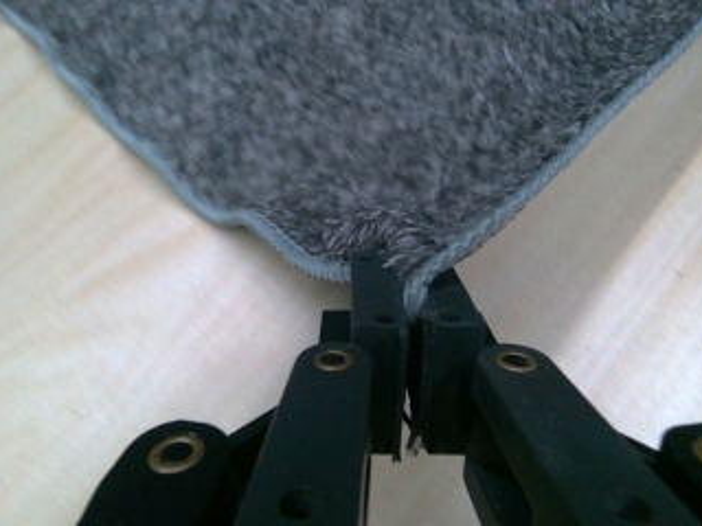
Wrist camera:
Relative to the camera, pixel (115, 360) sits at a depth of 135 mm.
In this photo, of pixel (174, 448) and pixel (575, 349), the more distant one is pixel (575, 349).
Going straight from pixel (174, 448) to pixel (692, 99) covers 181 mm.
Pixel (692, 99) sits 154 mm from the camera.
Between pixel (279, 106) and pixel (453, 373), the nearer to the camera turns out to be pixel (453, 373).
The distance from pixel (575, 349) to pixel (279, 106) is 121 mm.
